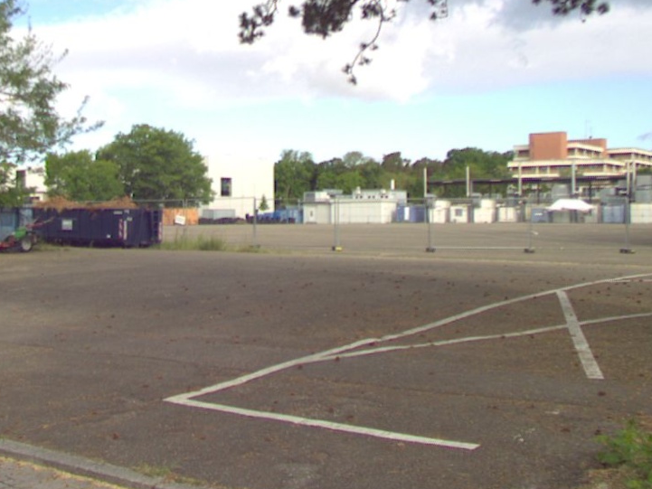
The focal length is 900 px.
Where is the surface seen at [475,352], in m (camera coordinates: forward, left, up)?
(9.19, -1.38, -1.01)

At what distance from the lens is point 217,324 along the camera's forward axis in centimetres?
1127

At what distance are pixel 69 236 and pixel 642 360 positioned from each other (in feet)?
98.9

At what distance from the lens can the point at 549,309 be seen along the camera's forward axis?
12508 millimetres

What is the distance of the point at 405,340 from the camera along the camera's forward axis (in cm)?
1014

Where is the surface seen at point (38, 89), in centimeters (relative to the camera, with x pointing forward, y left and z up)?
(2485, 825, 435)

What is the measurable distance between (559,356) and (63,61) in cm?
2286

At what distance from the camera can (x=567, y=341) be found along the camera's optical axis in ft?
32.4

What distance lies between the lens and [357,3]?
12.6 meters

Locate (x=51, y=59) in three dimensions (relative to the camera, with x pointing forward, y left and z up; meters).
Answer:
(27.52, 8.68, 5.74)

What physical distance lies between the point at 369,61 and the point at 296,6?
129 cm

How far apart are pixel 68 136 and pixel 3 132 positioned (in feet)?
12.5

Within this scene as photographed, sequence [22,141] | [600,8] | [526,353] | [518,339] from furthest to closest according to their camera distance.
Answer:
[22,141] > [600,8] > [518,339] > [526,353]

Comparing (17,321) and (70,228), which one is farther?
(70,228)

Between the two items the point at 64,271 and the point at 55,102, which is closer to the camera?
the point at 64,271

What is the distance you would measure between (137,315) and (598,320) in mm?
5702

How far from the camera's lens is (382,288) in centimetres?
1515

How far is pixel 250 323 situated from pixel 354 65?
13.3 ft

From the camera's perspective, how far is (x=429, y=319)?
1163 cm

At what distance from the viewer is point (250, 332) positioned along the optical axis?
10.6 metres

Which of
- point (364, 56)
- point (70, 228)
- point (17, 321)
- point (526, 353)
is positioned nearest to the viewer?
point (526, 353)

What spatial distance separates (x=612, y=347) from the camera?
9.48 metres

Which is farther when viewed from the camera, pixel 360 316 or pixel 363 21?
pixel 363 21
